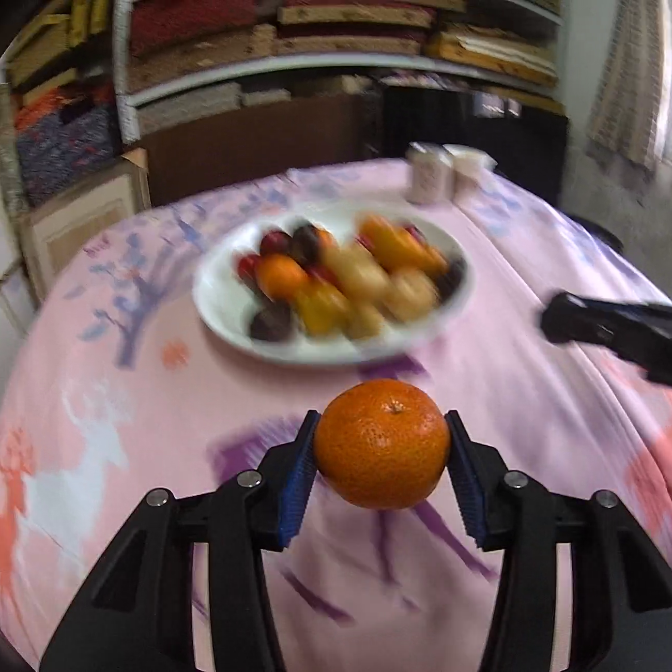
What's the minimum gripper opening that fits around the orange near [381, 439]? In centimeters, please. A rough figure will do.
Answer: 5
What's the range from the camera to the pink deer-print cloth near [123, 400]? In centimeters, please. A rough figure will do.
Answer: 20
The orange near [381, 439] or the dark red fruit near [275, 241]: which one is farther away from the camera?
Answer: dark red fruit
